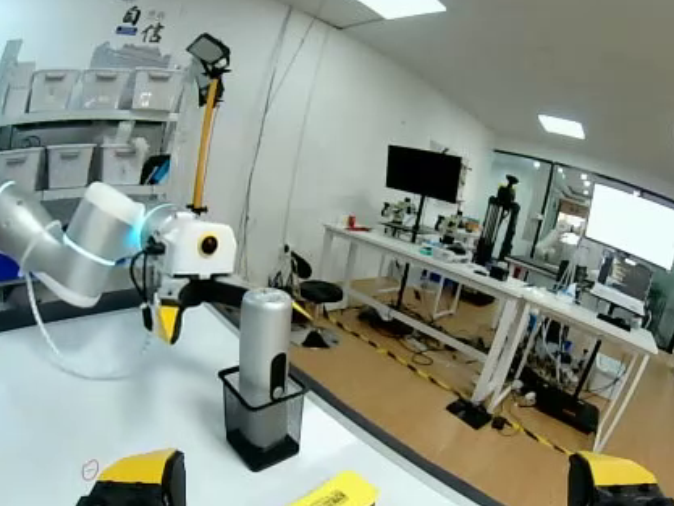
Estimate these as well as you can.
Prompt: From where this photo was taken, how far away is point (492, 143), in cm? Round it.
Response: 538 cm

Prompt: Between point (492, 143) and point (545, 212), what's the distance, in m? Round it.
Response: 1.57 m

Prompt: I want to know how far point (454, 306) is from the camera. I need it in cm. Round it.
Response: 332 cm

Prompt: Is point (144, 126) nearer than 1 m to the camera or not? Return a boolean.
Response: false

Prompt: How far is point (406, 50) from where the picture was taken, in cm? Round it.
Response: 307 cm

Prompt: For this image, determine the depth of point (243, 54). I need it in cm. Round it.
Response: 227 cm

